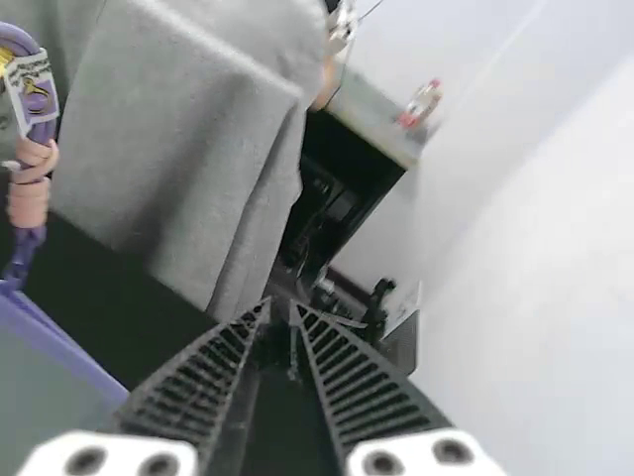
Q1. What's the camera depth reading for the spot at pixel (18, 432)? Reply in plain English.
A1. Approximately 0.354 m.

Q2. Which of these two is further from the camera: the spot at pixel (531, 83), the spot at pixel (126, 456)? Reply in plain English.
A2. That's the spot at pixel (531, 83).

Q3. What is the distance between the camera and the spot at pixel (447, 178)? Reply in plain English.
A3. It's roughly 1.739 m from the lens.

